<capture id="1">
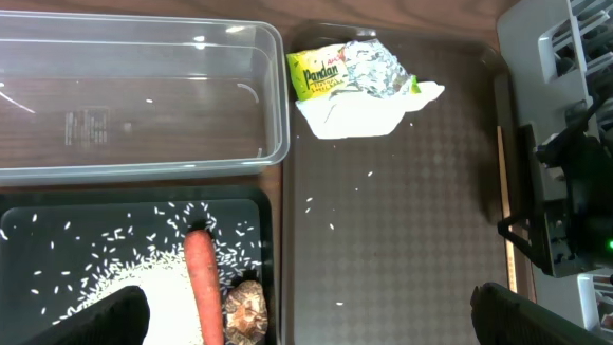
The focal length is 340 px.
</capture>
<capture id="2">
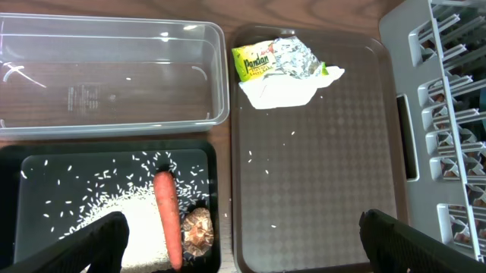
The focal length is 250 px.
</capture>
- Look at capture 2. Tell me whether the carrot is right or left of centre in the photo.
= left
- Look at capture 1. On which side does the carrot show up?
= left
